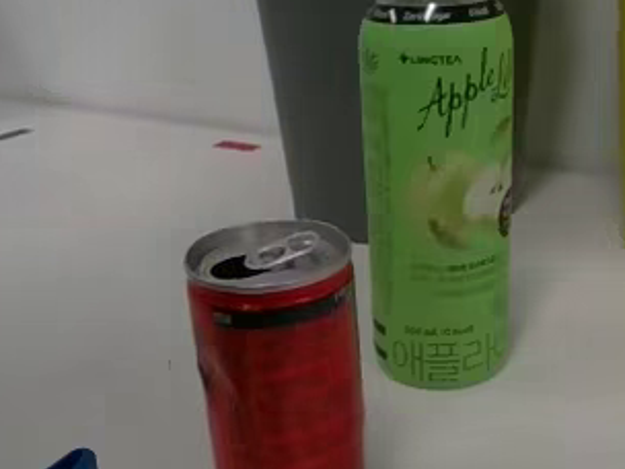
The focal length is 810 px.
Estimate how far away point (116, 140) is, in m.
0.762
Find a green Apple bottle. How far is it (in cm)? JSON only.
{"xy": [436, 169], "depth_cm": 32.0}
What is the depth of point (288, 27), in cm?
46.9
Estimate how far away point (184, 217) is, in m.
0.574
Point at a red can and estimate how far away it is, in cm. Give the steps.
Pixel: (278, 387)
Opposite edges: (205, 395), (362, 381)
Size in pixels = √((362 − 205)² + (395 − 381)²) = 158 px
Real size ≈ 5.1 cm
Distance = focal length × real size / size in pixels = 810 × 5.1 / 158 = 26.1 cm
